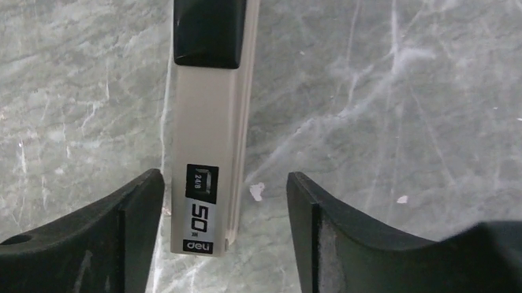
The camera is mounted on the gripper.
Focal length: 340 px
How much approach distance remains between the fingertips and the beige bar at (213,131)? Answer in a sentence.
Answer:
The fingertips would draw even with the beige bar at (213,131) after a forward move of 0.7 centimetres.
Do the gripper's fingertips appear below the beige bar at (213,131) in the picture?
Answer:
Yes.
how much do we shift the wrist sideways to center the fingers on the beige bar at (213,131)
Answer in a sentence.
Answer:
Measured left/right from the fingertips, the beige bar at (213,131) sits 0.4 centimetres to the left.
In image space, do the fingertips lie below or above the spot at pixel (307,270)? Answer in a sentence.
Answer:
In the image, the fingertips are above the spot at pixel (307,270).
